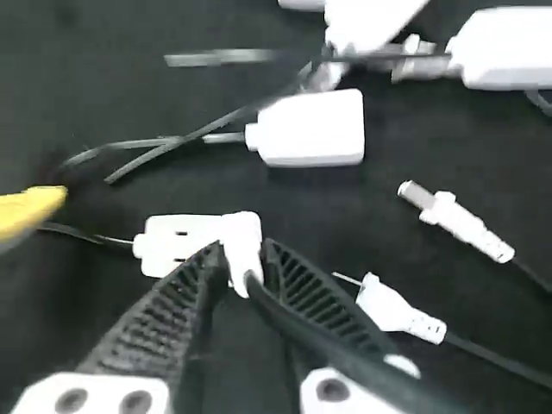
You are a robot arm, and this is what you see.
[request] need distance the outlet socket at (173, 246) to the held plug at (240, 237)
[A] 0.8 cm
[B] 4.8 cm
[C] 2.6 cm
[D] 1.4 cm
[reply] B
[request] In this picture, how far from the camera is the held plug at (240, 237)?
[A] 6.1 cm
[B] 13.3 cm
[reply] B
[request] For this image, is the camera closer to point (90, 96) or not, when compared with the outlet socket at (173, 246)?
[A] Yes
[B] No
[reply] B
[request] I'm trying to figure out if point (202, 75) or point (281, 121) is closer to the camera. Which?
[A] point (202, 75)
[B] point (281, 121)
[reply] B
